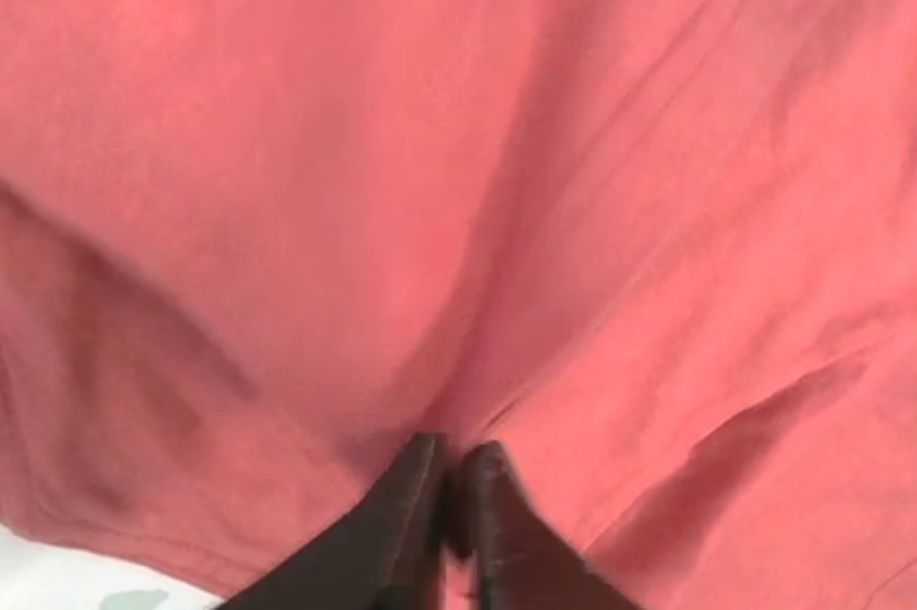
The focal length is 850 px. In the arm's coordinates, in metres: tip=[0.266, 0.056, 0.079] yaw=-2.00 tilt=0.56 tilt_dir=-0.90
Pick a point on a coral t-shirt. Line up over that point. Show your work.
Coral t-shirt: at (647, 136)
Going straight down, the gripper lands at: (395, 328)
Gap right in the image ≈ 0.061 m
Gap up in the image ≈ 0.044 m
Image right, in the arm's axes = (cos(yaw), sin(yaw)) = (cos(-2.00), sin(-2.00)) = (-0.416, -0.909)
Image up, in the arm's axes = (-sin(yaw), cos(yaw)) = (0.909, -0.416)
Move = gap right × image right + gap up × image up = 0.061 × (-0.416, -0.909) + 0.044 × (0.909, -0.416) = (0.015, -0.074) m
New position = tip + move = (0.266, 0.056) + (0.015, -0.074) = (0.281, -0.018) m
Length of the move = √(0.015² + (-0.074)²) = 0.076 m
Already lined up (within 0.02 m)? 0.076 ≥ 0.02, so no
